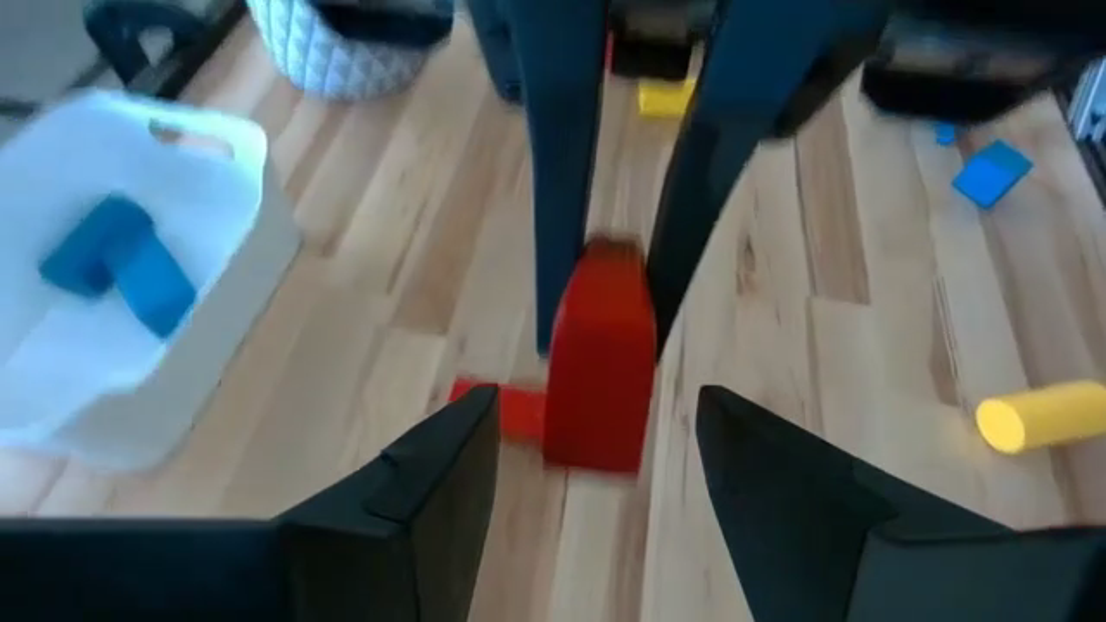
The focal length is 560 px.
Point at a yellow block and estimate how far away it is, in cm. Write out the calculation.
Pixel: (1055, 415)
Opposite edges: (1037, 389), (1049, 444)
Span in pixels = sqrt((1049 - 1037)**2 + (444 - 389)**2) = 56 px
Real span ~ 3.0 cm
Distance = focal length * real span / span in pixels = 560 * 3.0 / 56 = 30.0 cm
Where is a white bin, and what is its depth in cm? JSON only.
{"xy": [75, 422], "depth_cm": 23.9}
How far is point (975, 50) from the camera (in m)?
0.115
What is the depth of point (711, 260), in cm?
38.1
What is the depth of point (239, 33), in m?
0.506
